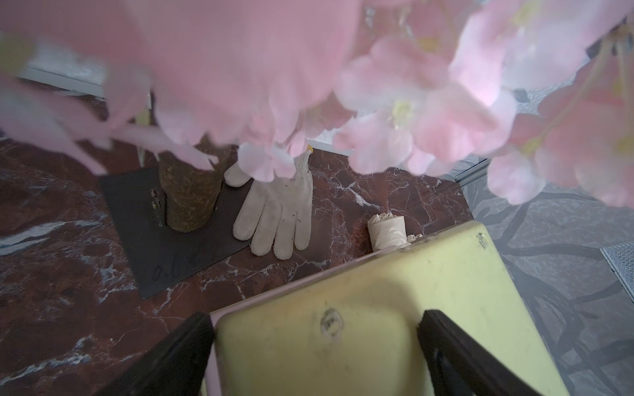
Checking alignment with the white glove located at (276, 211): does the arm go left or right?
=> Left.
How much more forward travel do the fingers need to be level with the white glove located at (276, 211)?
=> 9.3 inches.
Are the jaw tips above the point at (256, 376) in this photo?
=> Yes.
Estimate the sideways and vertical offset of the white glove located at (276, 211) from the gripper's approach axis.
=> Left by 2.4 inches, down by 3.4 inches.
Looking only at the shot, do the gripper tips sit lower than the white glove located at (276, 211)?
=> Yes.
